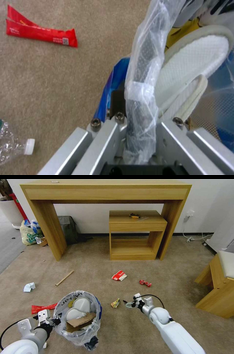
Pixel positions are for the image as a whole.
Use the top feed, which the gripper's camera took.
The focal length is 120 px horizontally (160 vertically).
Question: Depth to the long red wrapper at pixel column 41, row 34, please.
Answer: Roughly 40.6 cm.

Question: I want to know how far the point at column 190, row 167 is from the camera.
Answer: Roughly 6.2 cm.

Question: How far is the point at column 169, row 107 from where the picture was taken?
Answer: Roughly 14.4 cm.

